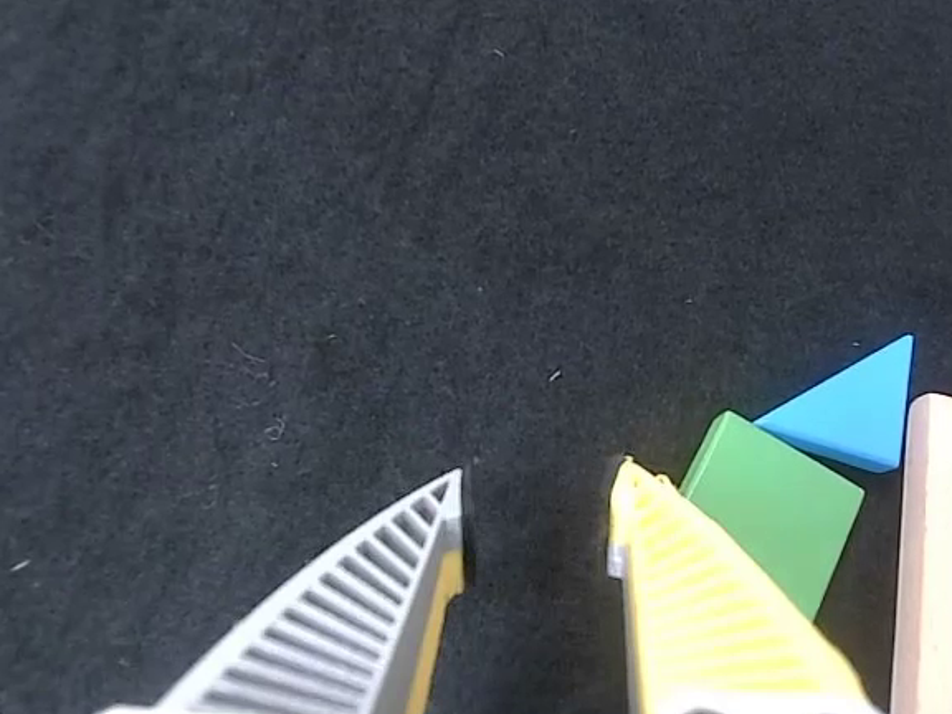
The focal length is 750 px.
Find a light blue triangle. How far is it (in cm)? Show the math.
Position in the image: (845, 414)
Edges: (831, 375), (886, 472)
Size in the image = √((886 - 831)² + (472 - 375)²) = 112 px
True size ≈ 2.5 cm
Depth = focal length × true size / size in the image = 750 × 2.5 / 112 = 16.7 cm
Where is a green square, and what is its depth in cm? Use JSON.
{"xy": [779, 506], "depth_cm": 15.9}
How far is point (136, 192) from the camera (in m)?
0.175
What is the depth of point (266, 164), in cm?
18.2
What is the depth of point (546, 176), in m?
0.190
